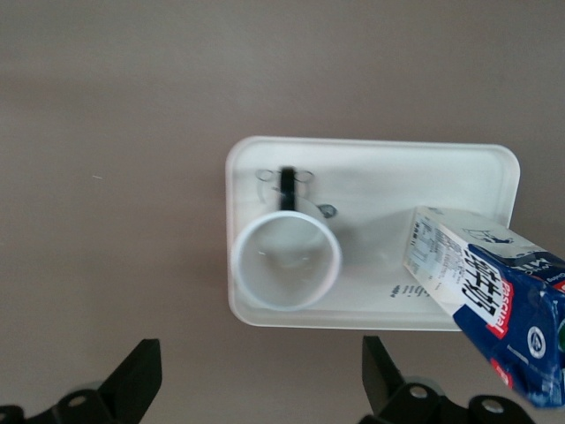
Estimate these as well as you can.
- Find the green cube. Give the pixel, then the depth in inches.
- Green cube not found
- Relative to the hand, does the cup located at (x=286, y=261) fall on the left or right?
- Right
